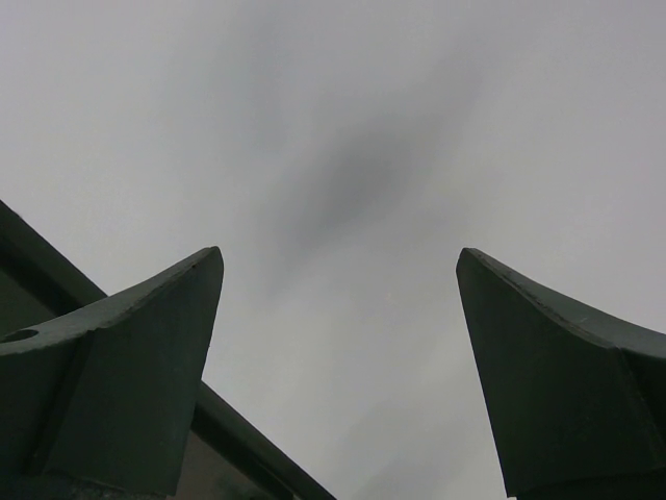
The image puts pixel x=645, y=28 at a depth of 12.6in.
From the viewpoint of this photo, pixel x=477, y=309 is 5.3in away.
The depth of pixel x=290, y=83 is 12.0in.
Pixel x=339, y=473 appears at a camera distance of 12.6in.
